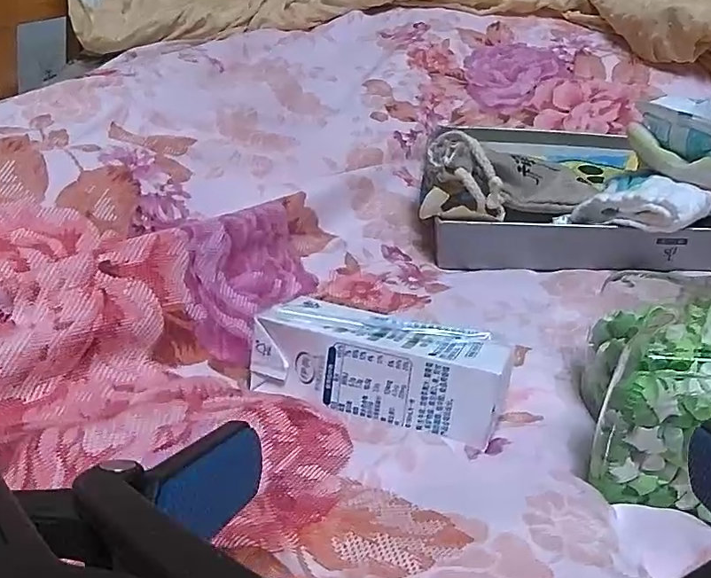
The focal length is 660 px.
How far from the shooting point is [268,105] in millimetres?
580

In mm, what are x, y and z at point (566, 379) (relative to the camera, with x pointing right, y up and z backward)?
(106, -47, -322)

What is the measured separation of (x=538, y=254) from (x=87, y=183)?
29.2 centimetres

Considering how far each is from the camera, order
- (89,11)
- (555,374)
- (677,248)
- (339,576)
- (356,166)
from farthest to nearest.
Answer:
(89,11)
(356,166)
(677,248)
(555,374)
(339,576)

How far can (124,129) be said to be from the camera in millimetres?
398

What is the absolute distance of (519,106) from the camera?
70.4 cm

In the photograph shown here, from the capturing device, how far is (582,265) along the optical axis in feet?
1.443

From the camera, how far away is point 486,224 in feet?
1.428

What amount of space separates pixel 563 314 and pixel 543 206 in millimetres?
114

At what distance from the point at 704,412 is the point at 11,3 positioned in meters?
0.696

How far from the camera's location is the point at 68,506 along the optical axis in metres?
0.095

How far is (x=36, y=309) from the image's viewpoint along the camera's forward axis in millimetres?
250

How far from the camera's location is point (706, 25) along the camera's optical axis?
67.1 centimetres

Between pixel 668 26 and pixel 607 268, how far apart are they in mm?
435

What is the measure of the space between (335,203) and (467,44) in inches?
15.59

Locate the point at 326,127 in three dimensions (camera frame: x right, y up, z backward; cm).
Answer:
(-3.0, 15.2, -61.6)

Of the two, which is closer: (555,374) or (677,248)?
(555,374)

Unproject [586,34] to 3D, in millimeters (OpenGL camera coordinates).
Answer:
(285, 327, -763)

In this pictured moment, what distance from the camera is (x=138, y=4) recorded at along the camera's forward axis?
2.463ft

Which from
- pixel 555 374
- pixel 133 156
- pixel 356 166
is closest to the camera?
pixel 555 374

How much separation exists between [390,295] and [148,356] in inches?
6.34

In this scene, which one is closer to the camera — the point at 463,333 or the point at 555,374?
the point at 463,333
